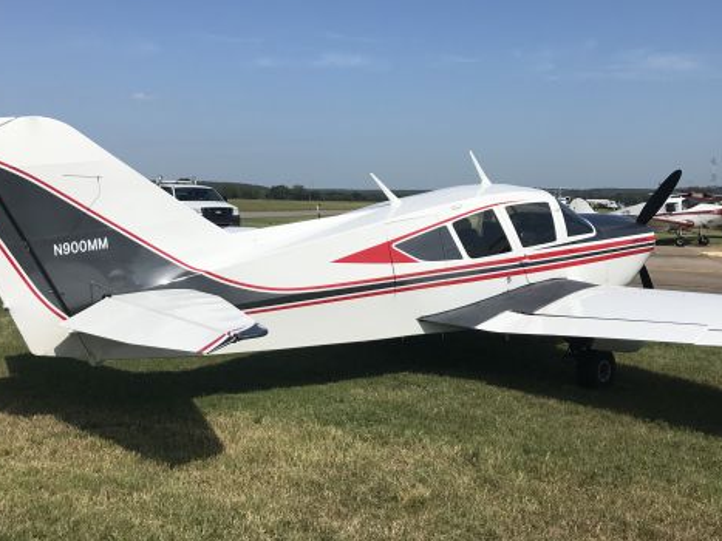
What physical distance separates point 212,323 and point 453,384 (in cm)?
334

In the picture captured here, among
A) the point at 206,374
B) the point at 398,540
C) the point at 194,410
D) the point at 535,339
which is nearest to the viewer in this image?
the point at 398,540

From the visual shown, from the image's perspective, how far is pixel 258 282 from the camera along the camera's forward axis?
21.4ft

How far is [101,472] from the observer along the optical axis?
4924mm

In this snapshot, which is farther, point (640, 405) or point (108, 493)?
point (640, 405)

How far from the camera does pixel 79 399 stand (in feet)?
21.7

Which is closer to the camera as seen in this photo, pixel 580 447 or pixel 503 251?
pixel 580 447

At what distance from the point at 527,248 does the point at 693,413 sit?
253 centimetres

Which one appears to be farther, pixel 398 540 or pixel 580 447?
pixel 580 447

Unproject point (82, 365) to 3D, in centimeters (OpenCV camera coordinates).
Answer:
(-302, 103, 786)

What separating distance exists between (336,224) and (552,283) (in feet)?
8.49

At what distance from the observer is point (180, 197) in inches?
1138

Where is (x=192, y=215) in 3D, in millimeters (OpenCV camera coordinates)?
(-1548, -506, 6595)

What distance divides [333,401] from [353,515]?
2407 millimetres

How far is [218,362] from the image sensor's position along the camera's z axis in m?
8.21

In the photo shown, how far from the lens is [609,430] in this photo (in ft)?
19.5

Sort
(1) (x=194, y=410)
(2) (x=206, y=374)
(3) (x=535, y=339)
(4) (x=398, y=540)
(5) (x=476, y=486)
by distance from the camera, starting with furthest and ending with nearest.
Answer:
(3) (x=535, y=339) > (2) (x=206, y=374) > (1) (x=194, y=410) > (5) (x=476, y=486) > (4) (x=398, y=540)

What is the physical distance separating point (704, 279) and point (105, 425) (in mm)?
15416

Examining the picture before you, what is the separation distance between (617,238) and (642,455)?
163 inches

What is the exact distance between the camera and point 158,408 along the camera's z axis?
21.0 ft

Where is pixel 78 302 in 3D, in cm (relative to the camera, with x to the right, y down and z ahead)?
(-230, 26, 587)

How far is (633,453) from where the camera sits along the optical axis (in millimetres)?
5374

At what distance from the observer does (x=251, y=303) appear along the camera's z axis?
21.3 ft
